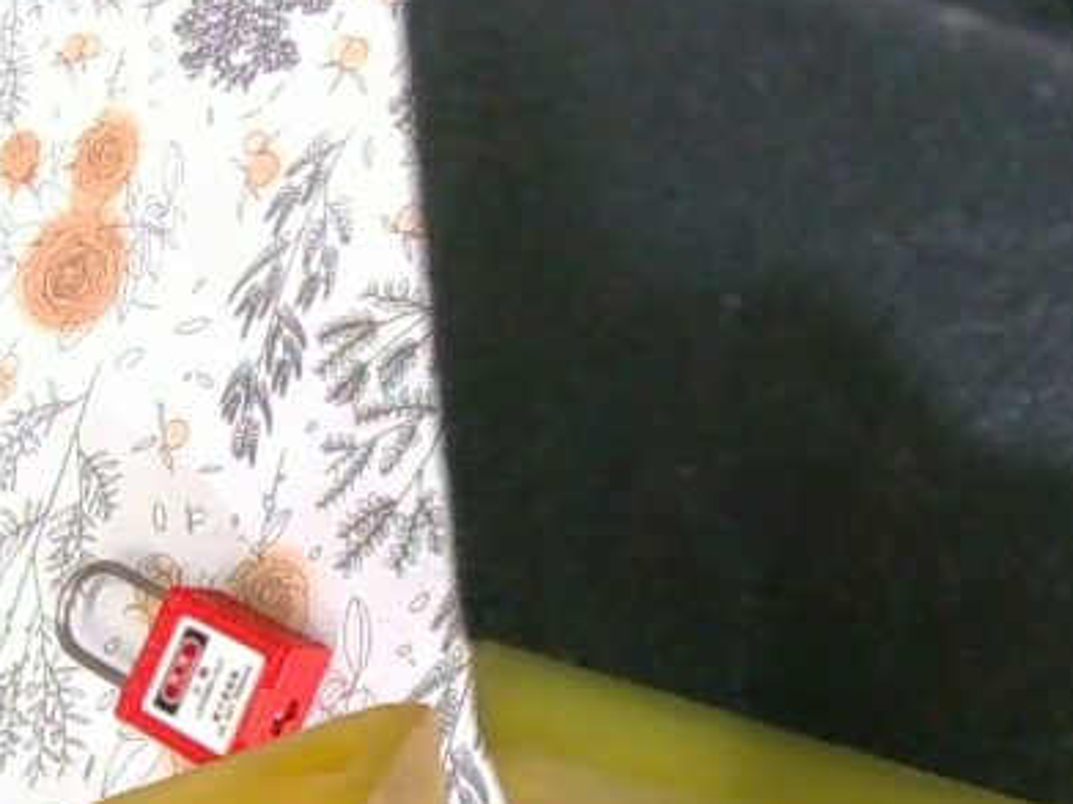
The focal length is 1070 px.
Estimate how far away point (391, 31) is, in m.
0.35
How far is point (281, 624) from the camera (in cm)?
30.0
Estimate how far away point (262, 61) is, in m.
0.36
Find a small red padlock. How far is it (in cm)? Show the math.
Pixel: (226, 681)
Edges: (144, 732), (215, 590)
Apparent span = sqrt((215 - 144)^2 + (732 - 590)^2) = 159 px
True span ≈ 4.1 cm
Distance from the camera = focal length * true span / apparent span = 1070 * 4.1 / 159 = 27.6 cm
